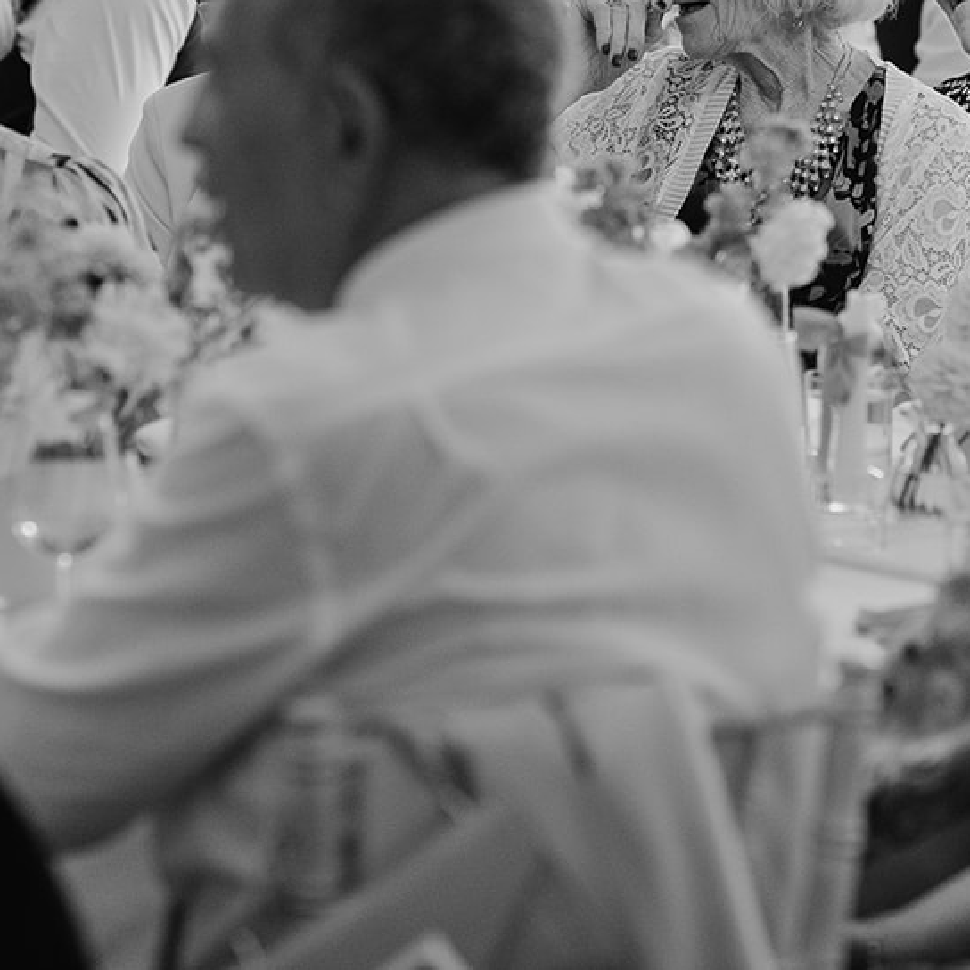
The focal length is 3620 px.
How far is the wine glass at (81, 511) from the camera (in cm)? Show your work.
Endpoints: (55, 443), (55, 593)
Actual size ≈ 12.1 cm
Size in pixels = 593 - 443 = 150 px
Distance from the camera = focal length * actual size / size in pixels = 3620 * 12.1 / 150 = 292.0 cm
